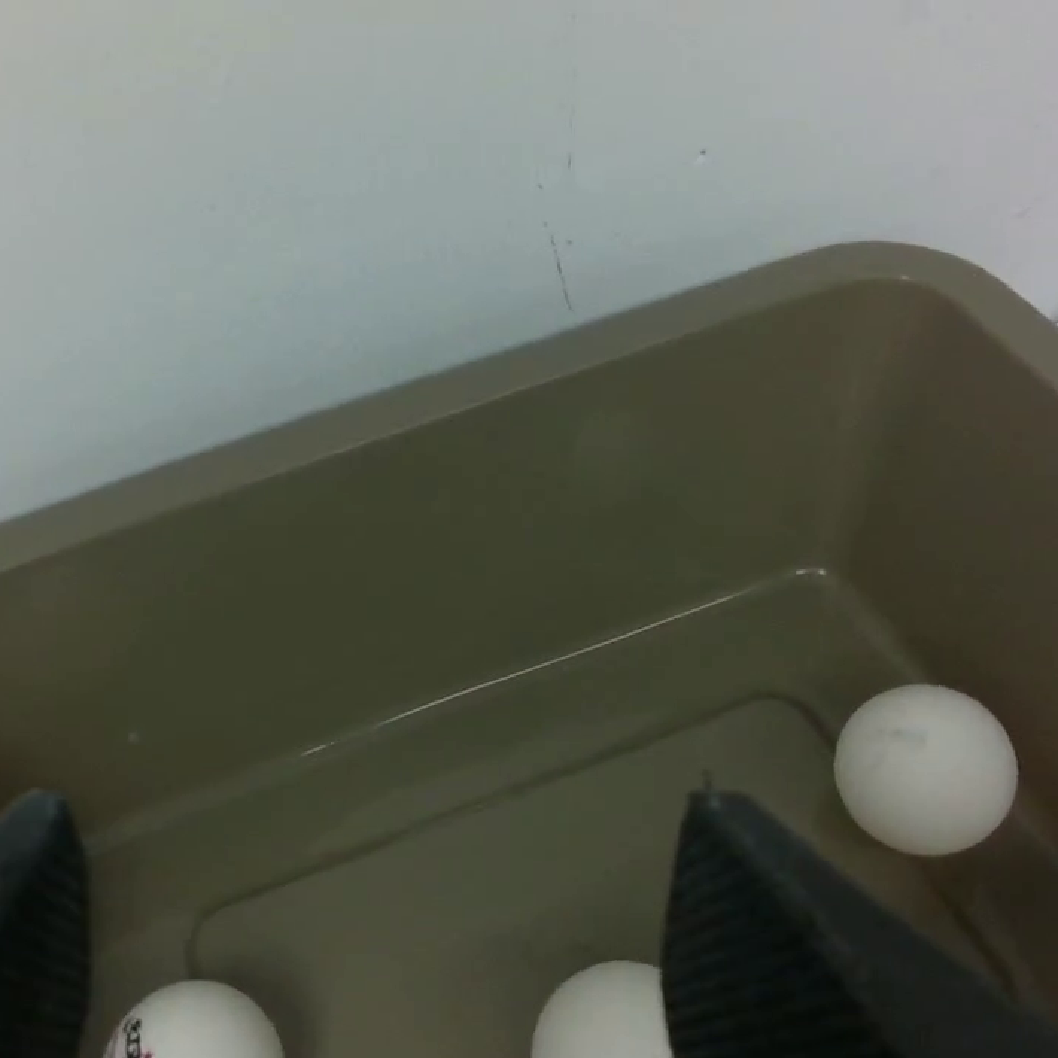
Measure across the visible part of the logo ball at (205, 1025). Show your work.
Physical span ≈ 3.4 cm
Opposite edges: (118, 1025), (274, 1025)
Span in the image = 274 - 118 = 156 px
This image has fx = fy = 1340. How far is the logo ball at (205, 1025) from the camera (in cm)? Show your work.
Depth = focal length · physical span / span in the image = 1340 · 3.4 / 156 = 29.2 cm
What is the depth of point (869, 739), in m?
0.323
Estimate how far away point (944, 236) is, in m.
0.408
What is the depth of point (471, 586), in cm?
35.2
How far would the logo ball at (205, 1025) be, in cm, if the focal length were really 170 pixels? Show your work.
Depth = focal length · physical span / span in the image = 170 · 3.4 / 156 = 3.7 cm
